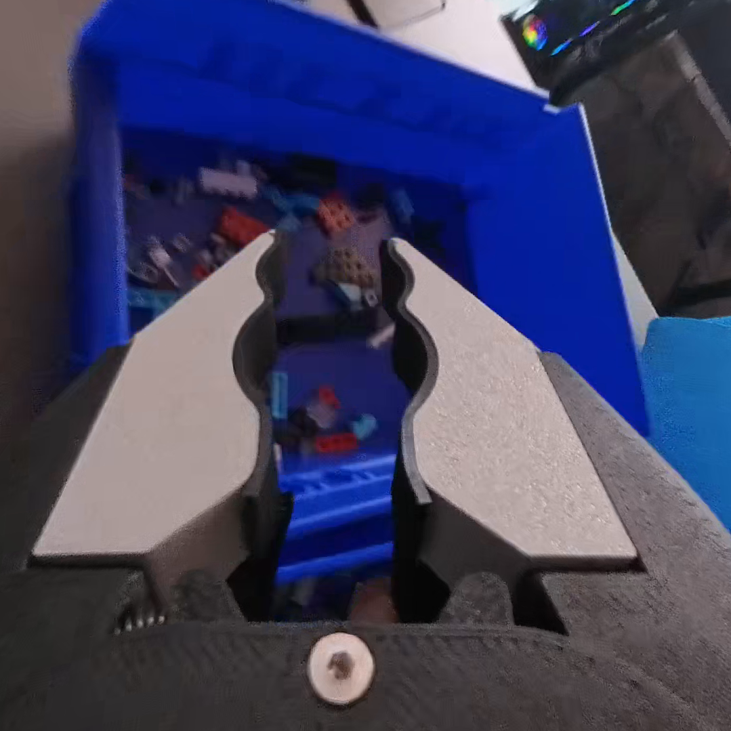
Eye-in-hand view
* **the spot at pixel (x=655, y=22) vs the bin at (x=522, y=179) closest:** the bin at (x=522, y=179)
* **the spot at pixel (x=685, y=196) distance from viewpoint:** 262.1cm
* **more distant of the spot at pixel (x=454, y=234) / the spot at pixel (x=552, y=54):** the spot at pixel (x=552, y=54)
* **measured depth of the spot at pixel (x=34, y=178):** 24.1cm
